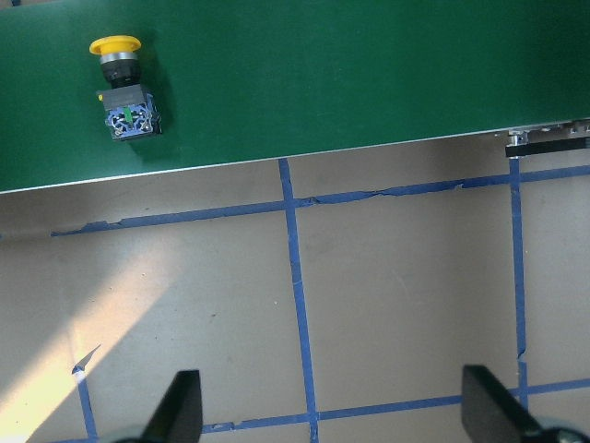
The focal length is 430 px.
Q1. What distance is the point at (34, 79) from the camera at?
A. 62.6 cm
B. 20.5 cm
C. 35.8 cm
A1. C

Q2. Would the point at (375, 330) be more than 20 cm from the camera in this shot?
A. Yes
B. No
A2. A

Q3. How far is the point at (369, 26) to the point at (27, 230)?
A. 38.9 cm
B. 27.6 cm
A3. A

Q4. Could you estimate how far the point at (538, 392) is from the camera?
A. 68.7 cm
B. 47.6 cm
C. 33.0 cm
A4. B

